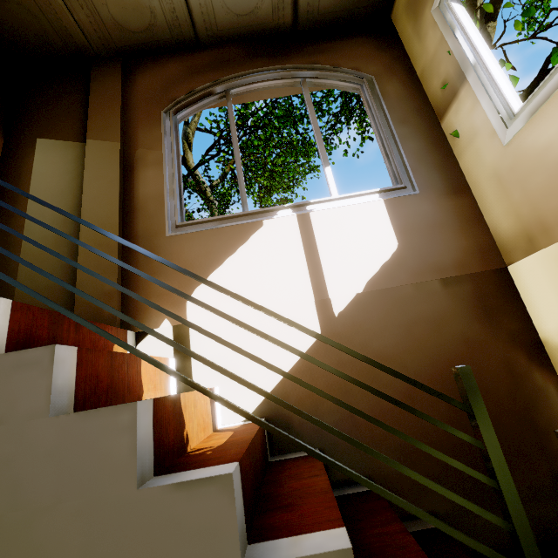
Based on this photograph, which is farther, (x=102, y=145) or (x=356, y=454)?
(x=102, y=145)

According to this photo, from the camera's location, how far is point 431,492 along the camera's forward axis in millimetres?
1573

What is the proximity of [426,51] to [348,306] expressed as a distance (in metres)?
2.35

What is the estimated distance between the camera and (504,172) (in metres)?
1.86

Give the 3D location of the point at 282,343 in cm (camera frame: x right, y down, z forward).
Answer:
(1, 22, 94)

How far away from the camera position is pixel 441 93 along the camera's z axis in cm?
232

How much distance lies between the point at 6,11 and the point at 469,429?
472 cm

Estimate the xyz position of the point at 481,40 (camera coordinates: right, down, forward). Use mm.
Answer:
(1414, -1663, 1946)

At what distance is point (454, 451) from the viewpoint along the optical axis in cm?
163

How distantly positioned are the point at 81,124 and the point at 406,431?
11.8 feet

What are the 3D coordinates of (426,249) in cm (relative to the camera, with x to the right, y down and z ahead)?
(108, -21, 204)

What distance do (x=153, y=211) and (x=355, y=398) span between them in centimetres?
203

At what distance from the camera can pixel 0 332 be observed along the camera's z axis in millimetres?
1020

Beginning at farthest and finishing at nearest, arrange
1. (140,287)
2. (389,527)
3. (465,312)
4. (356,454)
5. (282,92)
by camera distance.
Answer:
(282,92)
(140,287)
(465,312)
(356,454)
(389,527)

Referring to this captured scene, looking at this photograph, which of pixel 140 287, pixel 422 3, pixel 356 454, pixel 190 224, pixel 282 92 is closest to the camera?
pixel 356 454

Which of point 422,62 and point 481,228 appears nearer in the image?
point 481,228

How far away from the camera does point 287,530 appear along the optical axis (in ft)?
2.78

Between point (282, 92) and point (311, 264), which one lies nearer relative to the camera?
point (311, 264)

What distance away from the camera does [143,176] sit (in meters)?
2.36

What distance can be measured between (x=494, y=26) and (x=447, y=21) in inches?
383

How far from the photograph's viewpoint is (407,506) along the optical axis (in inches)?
30.7

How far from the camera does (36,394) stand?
87cm

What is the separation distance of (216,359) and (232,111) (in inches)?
87.9
